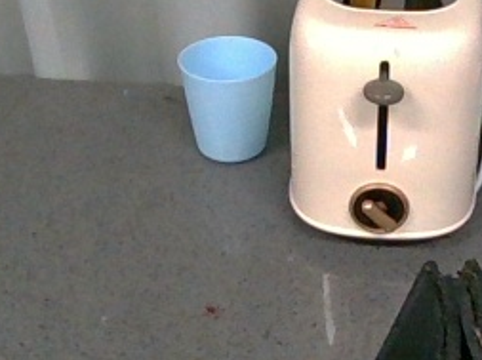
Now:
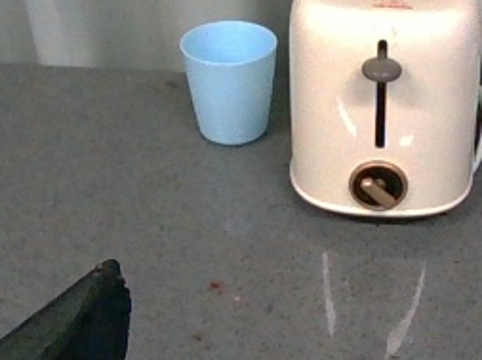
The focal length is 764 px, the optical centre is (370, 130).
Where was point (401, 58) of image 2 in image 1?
[403, 79]
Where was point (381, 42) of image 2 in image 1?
[384, 64]
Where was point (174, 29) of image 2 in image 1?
[172, 43]
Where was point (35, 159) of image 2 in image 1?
[29, 175]
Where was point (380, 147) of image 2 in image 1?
[381, 169]
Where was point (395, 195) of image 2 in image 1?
[396, 217]
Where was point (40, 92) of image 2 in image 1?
[36, 105]
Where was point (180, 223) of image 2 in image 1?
[176, 244]
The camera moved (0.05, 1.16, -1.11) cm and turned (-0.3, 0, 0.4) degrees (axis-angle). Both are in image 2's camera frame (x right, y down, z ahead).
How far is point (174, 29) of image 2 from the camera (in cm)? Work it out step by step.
Match in image 1: (172, 43)
Lens distortion: small
Without the rotation = (172, 43) rotated by (0.3, 0, -0.4) degrees = (171, 40)
Parallax in y = 40 − 29 = 11 px
Pixels from centre = 40 − 130 = -90 px
Depth = (focal length × move down − pixels from centre × move ahead) / parallax = (764 × 1.16 − (-90) × (-1.11)) / 11 = (886.24 − 99.9) / 11 = 786.34 / 11 = 71.5 cm
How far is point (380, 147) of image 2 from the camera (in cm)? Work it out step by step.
Match in image 1: (381, 169)
Lens distortion: small
Without the rotation = (381, 169) rotated by (0.3, 0, -0.4) degrees = (381, 165)
Parallax in y = 165 − 147 = 18 px
Pixels from centre = 165 − 130 = 35 px
Depth = (focal length × move down − pixels from centre × move ahead) / parallax = (764 × 1.16 − 35 × (-1.11)) / 18 = (886.24 − (-38.85)) / 18 = 925.09 / 18 = 51.4 cm
